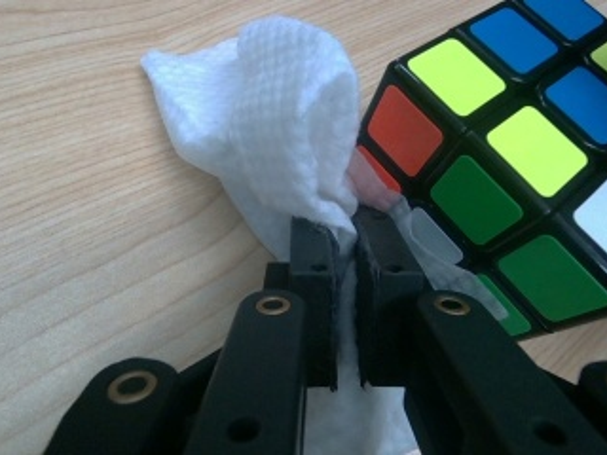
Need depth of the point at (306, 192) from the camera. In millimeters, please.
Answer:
72 mm.
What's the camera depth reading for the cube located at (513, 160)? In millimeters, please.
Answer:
68 mm.
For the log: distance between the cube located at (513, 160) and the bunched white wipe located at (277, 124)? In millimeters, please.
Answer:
40 mm.
